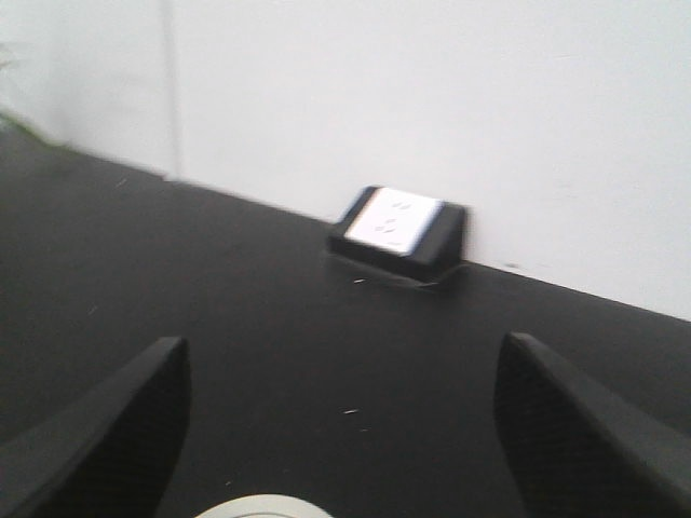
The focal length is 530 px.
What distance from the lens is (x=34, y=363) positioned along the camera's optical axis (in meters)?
0.448

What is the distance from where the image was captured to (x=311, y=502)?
319 mm

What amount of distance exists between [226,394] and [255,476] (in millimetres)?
87

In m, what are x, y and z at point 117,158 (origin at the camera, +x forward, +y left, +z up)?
(1.070, 0.451, 0.166)

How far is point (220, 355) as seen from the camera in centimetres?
45.8

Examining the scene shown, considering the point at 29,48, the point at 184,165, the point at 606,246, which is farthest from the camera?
the point at 29,48

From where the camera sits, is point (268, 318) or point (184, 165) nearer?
point (268, 318)

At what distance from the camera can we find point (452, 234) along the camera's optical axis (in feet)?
1.982

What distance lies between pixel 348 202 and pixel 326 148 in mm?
80

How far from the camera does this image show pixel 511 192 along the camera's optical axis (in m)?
0.586

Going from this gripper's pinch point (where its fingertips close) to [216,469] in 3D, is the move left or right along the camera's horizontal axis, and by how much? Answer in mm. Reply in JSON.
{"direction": "left", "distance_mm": 81}

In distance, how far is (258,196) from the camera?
0.848 meters

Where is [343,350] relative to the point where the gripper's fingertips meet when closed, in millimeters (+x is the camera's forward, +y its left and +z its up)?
(344, -1, -66)

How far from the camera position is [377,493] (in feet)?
1.065

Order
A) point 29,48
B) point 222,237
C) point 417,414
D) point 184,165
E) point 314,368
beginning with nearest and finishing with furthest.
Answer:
point 417,414
point 314,368
point 222,237
point 184,165
point 29,48

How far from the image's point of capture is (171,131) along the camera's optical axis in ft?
3.080

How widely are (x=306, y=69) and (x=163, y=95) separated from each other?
335 mm

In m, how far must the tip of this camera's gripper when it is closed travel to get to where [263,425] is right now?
0.283

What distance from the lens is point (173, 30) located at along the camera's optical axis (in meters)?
0.857

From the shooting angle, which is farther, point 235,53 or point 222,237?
point 235,53

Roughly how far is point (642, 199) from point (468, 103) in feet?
0.658

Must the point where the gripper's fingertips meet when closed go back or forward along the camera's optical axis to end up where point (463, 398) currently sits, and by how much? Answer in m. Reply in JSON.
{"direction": "forward", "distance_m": 0.286}

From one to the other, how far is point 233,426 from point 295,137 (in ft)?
1.561

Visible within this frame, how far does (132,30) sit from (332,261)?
0.593 m

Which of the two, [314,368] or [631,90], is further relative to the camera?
[631,90]

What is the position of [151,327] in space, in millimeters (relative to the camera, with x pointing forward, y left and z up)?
(499, 179, -81)

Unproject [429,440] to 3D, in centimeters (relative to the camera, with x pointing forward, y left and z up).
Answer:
(36.6, -5.9, -13.7)
